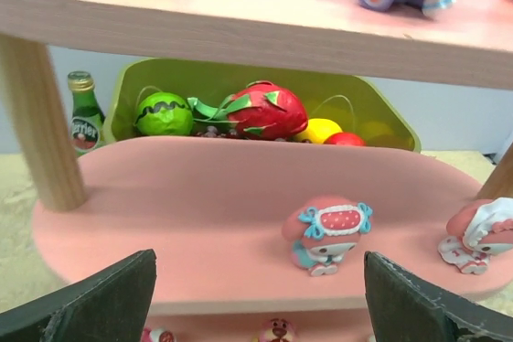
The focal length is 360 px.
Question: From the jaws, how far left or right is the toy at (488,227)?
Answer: Should be 14.5 cm right.

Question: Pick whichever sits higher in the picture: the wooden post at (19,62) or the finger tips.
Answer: In the picture, the wooden post at (19,62) appears higher than the finger tips.

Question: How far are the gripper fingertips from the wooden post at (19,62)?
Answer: Distance is 15.9 cm.

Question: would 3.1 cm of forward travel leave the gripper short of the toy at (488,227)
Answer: Yes.

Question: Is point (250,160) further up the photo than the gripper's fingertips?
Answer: Yes.

